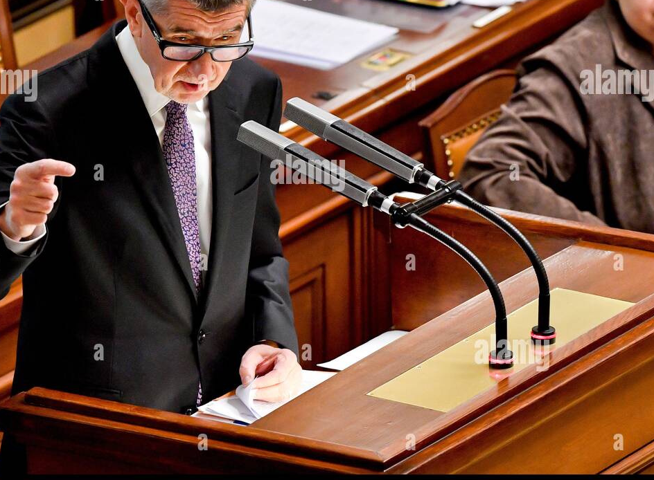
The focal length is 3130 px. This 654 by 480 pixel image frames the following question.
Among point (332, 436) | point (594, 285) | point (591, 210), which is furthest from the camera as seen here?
point (591, 210)

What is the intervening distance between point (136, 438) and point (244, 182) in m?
0.73

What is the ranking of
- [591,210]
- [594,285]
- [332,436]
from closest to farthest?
[332,436]
[594,285]
[591,210]

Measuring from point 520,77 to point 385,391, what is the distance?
9.13 feet

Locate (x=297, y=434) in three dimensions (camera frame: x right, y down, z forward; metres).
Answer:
(-0.04, 0.27, 4.28)

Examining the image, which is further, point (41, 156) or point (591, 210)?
point (591, 210)

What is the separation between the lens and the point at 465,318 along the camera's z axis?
4.97 metres

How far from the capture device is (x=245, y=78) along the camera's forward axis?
4.86 metres

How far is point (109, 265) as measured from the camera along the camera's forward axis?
4.59 meters

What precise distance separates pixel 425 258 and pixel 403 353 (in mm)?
960

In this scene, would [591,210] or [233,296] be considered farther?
[591,210]

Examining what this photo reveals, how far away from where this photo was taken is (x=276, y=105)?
4.97 metres

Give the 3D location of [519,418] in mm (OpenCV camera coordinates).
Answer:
(260, 241, 4216)

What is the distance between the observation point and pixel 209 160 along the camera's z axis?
478 centimetres

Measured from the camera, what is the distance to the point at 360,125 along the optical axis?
25.1 ft

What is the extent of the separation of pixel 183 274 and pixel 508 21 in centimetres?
397

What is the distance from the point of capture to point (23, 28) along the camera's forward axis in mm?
10057

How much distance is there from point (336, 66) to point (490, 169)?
1.34m

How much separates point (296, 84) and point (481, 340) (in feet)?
10.5

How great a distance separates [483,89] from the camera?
746cm

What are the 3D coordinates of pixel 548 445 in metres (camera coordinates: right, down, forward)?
(0.31, 0.29, 4.38)

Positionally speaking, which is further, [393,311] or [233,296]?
[393,311]
